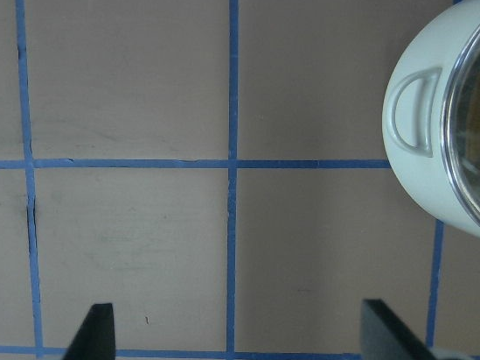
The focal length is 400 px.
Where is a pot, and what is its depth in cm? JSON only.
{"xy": [432, 98], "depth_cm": 32.8}
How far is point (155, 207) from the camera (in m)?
0.477
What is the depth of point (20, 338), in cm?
50.7
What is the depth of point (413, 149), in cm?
33.8
